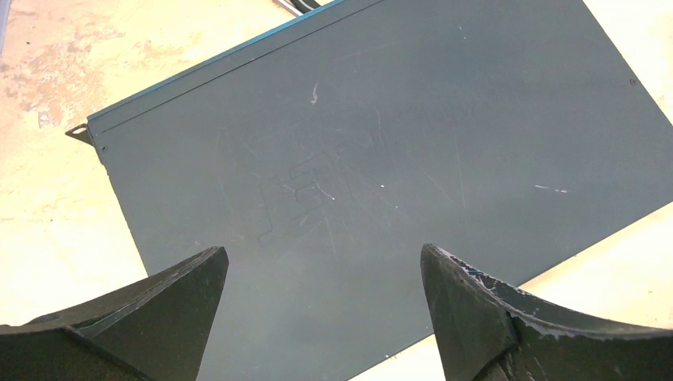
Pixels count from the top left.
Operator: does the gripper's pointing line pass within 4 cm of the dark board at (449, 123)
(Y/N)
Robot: N
